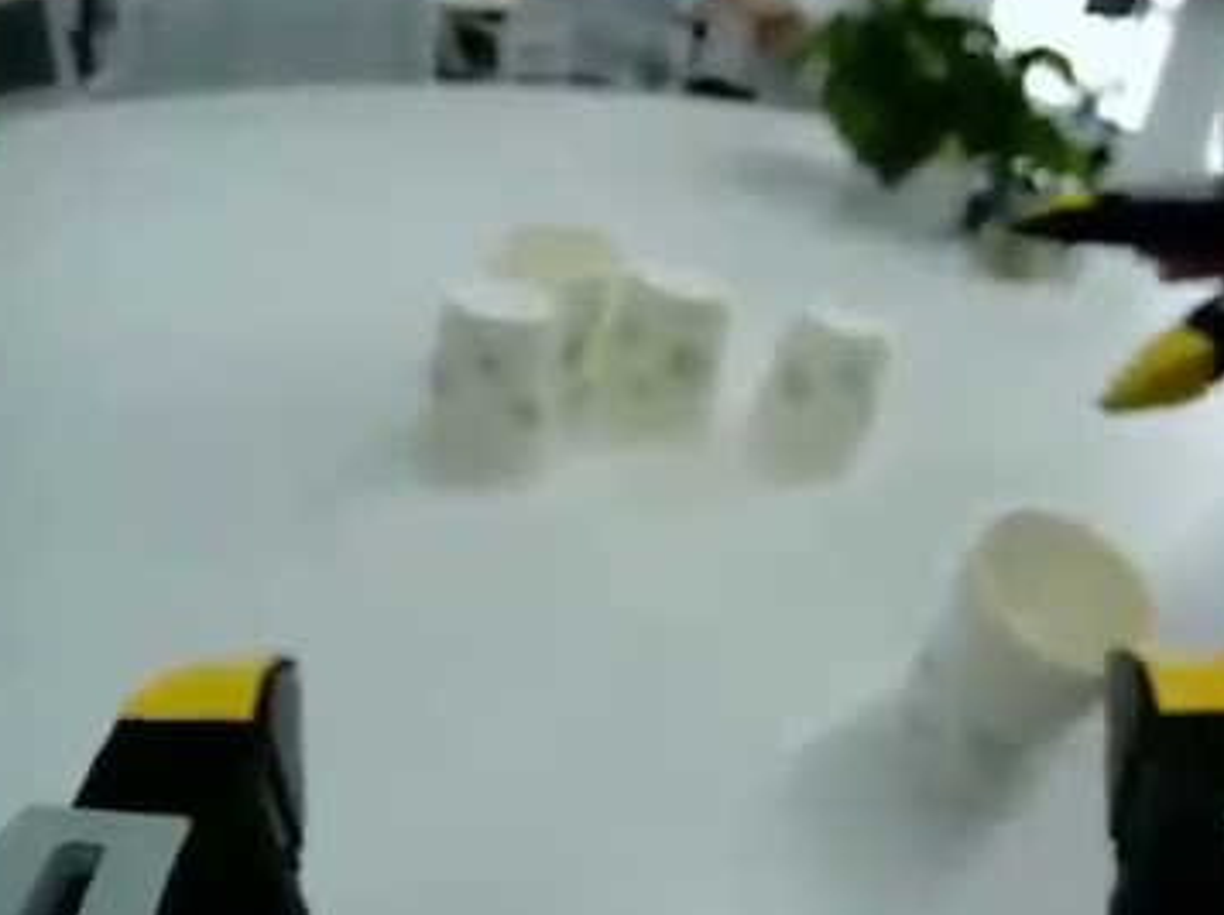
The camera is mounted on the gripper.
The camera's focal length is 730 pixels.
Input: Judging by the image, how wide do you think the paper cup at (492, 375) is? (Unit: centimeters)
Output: 5.7 centimeters
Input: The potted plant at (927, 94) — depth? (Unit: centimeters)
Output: 73.6 centimeters
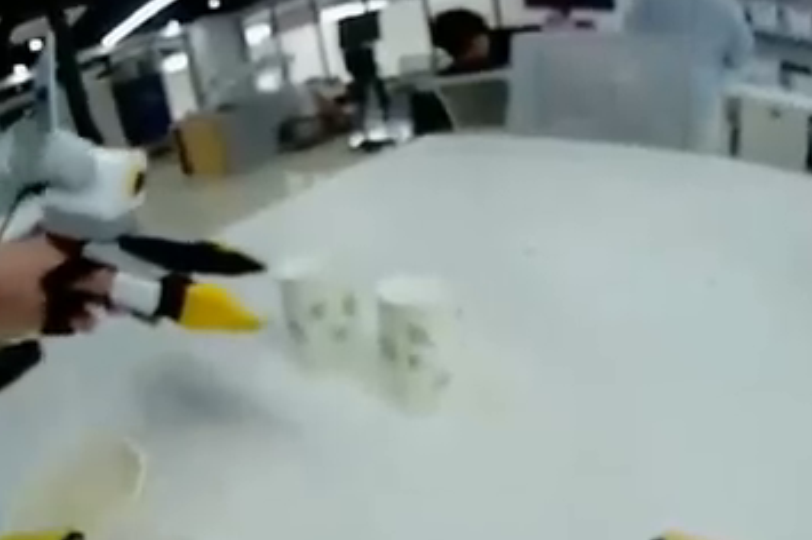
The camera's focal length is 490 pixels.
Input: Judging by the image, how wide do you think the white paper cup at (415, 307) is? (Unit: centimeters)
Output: 5.3 centimeters
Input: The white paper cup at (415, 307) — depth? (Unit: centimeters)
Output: 29.9 centimeters
